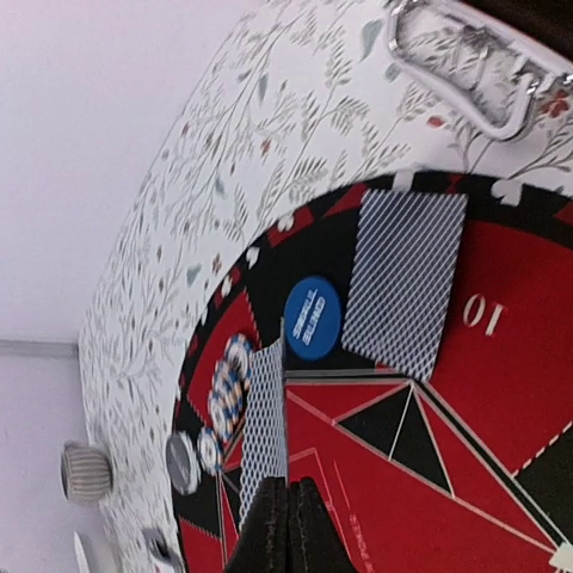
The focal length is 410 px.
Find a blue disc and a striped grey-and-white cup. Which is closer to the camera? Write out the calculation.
Blue disc: pixel (313, 307), depth ≈ 23.7 cm
Striped grey-and-white cup: pixel (85, 464), depth ≈ 55.2 cm
Depths: 23.7 < 55.2
Closer to the camera: blue disc
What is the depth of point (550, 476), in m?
0.123
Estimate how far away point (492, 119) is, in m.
0.156
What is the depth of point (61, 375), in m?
0.821
